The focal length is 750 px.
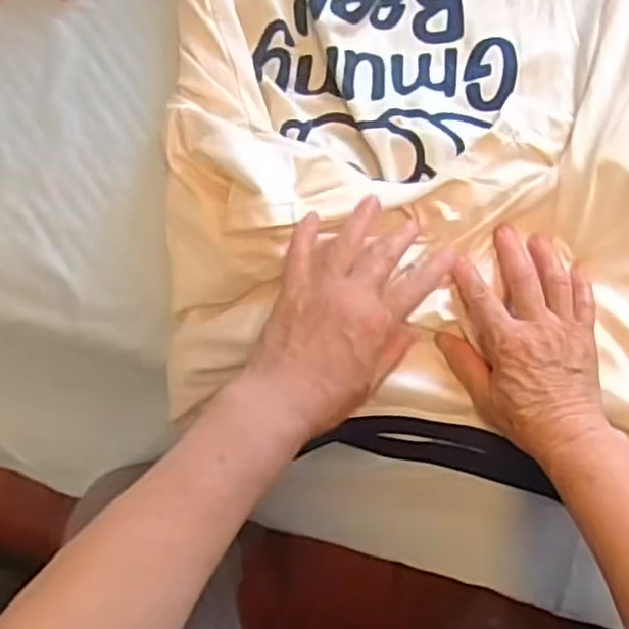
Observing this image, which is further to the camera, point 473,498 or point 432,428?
point 473,498

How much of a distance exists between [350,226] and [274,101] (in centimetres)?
11.9

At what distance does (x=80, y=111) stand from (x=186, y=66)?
8.4 cm

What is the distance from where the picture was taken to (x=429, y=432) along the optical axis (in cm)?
54.4

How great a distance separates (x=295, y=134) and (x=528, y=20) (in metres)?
0.208

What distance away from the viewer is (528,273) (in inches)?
19.82

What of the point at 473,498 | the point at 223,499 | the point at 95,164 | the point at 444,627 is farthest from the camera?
the point at 444,627

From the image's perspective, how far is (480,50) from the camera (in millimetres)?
554

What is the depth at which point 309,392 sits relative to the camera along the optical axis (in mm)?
429

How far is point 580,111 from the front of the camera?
0.530m

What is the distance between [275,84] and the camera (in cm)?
53.9

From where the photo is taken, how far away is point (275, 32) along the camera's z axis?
54.3 cm

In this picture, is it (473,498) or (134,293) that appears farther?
(473,498)

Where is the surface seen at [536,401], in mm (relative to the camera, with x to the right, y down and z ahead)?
(146, 57, 476)

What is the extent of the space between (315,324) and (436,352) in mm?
125

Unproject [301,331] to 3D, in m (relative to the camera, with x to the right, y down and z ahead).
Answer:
(-0.006, 0.010, 0.451)

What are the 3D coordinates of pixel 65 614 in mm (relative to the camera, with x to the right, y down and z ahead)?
(-104, 127, 338)

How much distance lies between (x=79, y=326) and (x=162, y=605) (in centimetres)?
24.8

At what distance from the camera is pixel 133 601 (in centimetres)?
34.9

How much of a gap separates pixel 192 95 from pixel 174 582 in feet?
1.042

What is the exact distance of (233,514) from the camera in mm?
400

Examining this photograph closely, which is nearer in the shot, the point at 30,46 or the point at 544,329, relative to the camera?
the point at 544,329

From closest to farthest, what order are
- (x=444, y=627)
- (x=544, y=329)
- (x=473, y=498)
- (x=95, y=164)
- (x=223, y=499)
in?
(x=223, y=499) → (x=544, y=329) → (x=95, y=164) → (x=473, y=498) → (x=444, y=627)
